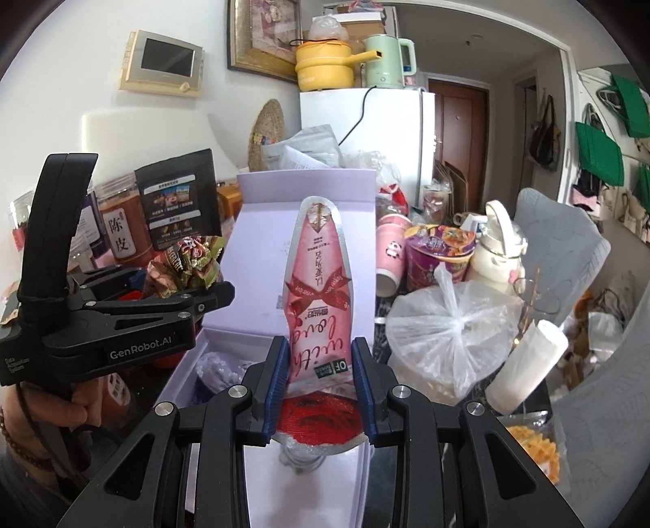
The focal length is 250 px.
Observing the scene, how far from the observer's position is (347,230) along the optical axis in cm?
35.3

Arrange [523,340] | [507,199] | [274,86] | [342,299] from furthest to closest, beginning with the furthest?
[507,199] → [274,86] → [523,340] → [342,299]

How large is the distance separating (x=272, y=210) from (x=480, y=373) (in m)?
0.365

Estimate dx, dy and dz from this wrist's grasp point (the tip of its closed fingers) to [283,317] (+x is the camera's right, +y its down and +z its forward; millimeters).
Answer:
(-45, 12, 172)

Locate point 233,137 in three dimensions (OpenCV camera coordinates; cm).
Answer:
(-25.6, -41.6, 63.0)

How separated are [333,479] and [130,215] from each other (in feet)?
1.194

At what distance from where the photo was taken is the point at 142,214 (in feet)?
0.815

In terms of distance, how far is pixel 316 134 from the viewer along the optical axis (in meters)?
0.469

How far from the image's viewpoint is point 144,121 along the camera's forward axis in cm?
35.3

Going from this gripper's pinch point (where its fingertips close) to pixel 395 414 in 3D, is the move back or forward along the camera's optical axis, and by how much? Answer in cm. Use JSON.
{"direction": "back", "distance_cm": 5.6}

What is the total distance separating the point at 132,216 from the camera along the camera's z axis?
230 mm

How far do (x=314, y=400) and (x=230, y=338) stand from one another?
0.233 m

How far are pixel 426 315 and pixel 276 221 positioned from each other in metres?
0.255

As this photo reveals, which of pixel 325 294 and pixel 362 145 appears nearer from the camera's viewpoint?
pixel 325 294

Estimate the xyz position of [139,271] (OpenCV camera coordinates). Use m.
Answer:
(-0.149, -0.005, 0.169)

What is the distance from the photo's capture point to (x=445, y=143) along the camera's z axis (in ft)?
9.560

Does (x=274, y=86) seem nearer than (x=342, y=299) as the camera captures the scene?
No

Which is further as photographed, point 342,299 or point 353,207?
point 353,207

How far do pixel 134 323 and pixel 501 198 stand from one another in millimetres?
3511

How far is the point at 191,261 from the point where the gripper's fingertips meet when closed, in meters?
0.107

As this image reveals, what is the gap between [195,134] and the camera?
494 mm

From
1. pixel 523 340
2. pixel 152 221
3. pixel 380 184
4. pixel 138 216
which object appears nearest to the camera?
pixel 523 340

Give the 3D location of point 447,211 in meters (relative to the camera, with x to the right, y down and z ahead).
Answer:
(0.389, -0.199, 0.670)

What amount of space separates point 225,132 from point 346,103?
0.453 metres

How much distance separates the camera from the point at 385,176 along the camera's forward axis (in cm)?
62.3

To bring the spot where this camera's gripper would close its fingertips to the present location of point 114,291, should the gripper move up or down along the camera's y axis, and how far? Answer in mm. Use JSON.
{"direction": "up", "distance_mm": 25}

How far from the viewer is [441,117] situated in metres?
2.723
